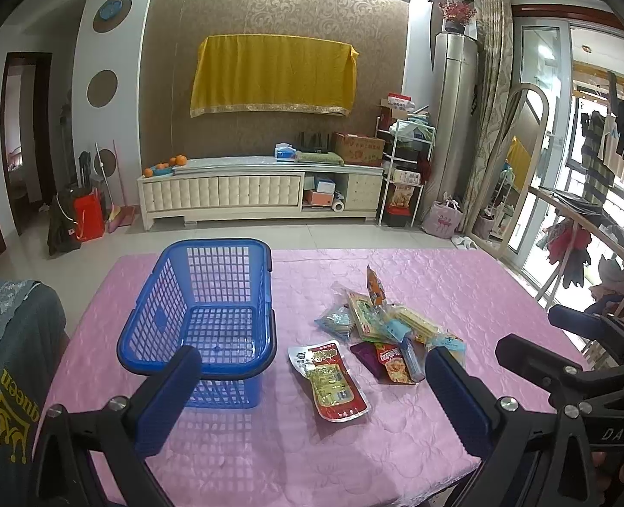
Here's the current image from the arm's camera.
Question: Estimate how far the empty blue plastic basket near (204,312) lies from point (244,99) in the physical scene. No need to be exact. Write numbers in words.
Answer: one hundred sixty-three centimetres

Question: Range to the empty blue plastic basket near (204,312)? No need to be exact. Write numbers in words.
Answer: forty-four centimetres

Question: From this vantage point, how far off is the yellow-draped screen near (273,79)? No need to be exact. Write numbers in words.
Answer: one hundred fifty-two centimetres

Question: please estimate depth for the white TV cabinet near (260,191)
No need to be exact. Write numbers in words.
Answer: one hundred sixty-seven centimetres

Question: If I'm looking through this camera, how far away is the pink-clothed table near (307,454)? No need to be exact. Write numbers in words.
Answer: twenty-five centimetres

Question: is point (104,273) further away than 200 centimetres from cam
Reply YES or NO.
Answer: NO

